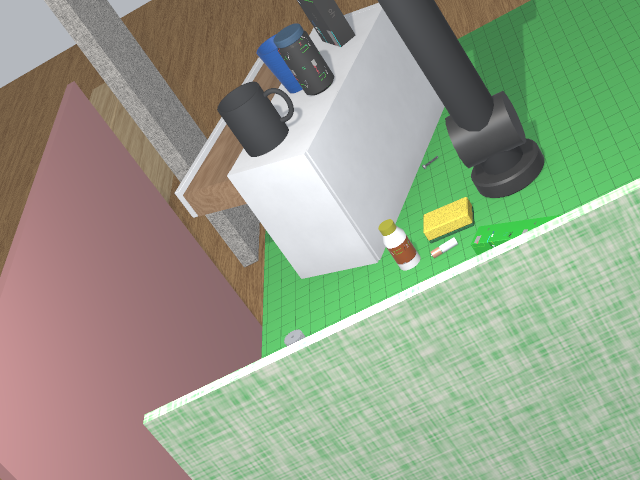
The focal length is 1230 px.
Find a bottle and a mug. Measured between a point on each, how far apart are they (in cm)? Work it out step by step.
Bottle: pixel (399, 245), depth: about 217.2 cm
Mug: pixel (255, 118), depth: about 219.4 cm
Difference in the image plane: about 34.3 cm
Depth difference = 219.4 - 217.2 = 2.2 cm
Straight-line distance = sqrt(difference in the image plane^2 + depth difference^2) = sqrt(34.3^2 + 2.2^2) = 34.4 cm
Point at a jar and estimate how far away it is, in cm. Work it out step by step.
Pixel: (303, 59)
Edge pixels: (284, 29), (324, 90)
Apparent size = sqrt((324 - 284)^2 + (90 - 29)^2) = 73 px
Physical size: about 13.5 cm
Distance from the camera = focal length * physical size / apparent size = 1230 * 13.5 / 73 = 227.5 cm
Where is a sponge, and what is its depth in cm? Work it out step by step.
Pixel: (448, 220)
Edge pixels: (424, 230), (473, 209)
Apparent size = sqrt((473 - 424)^2 + (230 - 209)^2) = 53 px
Physical size: about 9.5 cm
Distance from the camera = focal length * physical size / apparent size = 1230 * 9.5 / 53 = 220.5 cm
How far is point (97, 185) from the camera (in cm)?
271.4
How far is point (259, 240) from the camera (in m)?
3.95
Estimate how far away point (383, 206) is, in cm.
232.0
